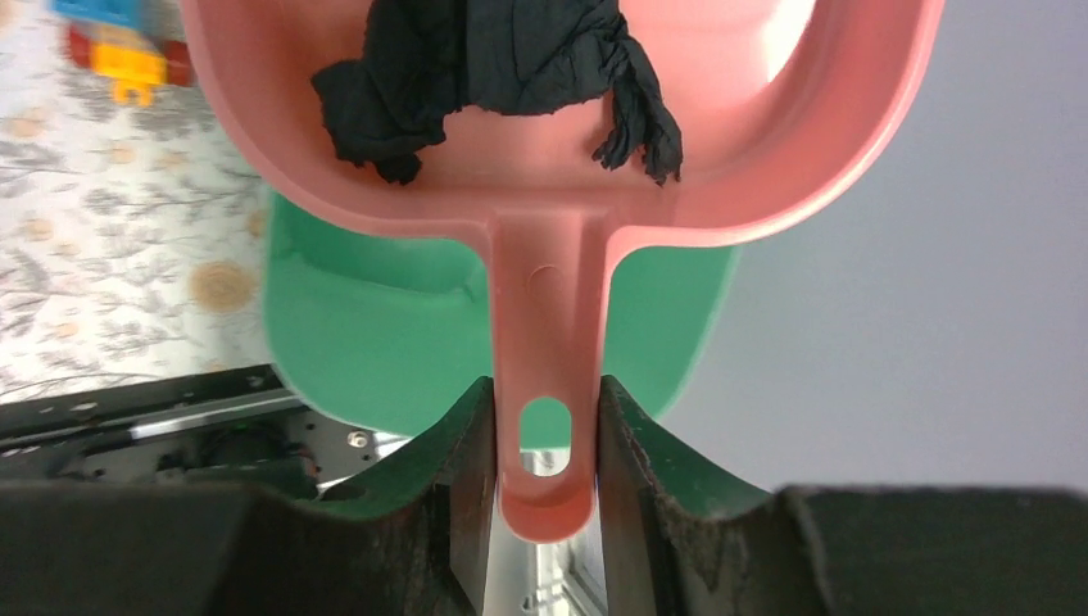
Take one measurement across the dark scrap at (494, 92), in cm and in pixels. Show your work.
Real size ≈ 7.7 cm
Edges: (316, 92), (661, 92)
Size in pixels = 661 - 316 = 345 px
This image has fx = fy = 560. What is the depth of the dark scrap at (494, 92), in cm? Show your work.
Distance = focal length · real size / size in pixels = 560 · 7.7 / 345 = 12.5 cm
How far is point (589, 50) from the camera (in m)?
0.117
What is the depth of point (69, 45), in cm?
33.0
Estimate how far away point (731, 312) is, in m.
0.390
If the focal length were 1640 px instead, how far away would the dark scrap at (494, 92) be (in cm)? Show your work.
Distance = focal length · real size / size in pixels = 1640 · 7.7 / 345 = 36.6 cm
